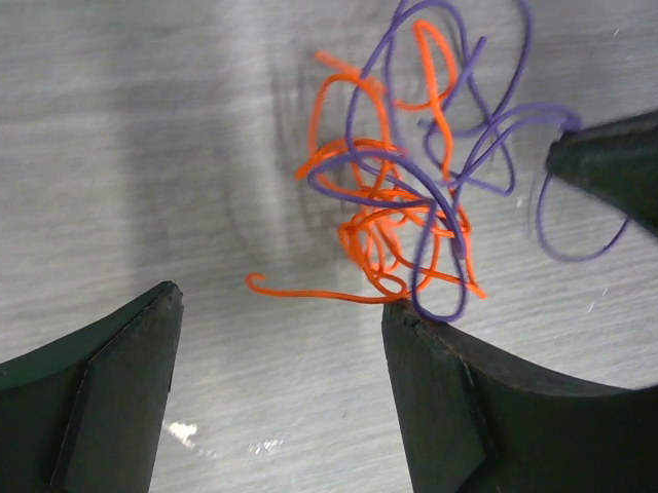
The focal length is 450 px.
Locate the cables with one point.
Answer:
[399,195]

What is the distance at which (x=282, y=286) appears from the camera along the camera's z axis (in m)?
0.169

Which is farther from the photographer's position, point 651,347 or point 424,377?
point 651,347

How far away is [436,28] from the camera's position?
6.23 inches

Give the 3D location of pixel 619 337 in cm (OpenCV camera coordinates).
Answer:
(14.2, 4.5, 23.0)

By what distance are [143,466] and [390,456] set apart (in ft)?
0.446

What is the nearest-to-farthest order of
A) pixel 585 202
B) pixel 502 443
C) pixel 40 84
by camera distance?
pixel 502 443 < pixel 40 84 < pixel 585 202

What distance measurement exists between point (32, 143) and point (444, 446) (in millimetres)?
142

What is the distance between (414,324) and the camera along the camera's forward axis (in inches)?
4.39

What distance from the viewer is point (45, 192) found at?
0.445 ft

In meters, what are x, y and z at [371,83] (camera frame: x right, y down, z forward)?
(0.015, -0.057, 0.157)

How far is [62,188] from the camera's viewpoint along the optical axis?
0.137 metres

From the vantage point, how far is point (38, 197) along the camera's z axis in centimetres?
13.5

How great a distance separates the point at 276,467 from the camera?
0.636 feet

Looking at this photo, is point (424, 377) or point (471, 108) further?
point (471, 108)

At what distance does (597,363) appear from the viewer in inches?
9.09

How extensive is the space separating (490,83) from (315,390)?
0.140 meters

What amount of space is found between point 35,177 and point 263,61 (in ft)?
0.271
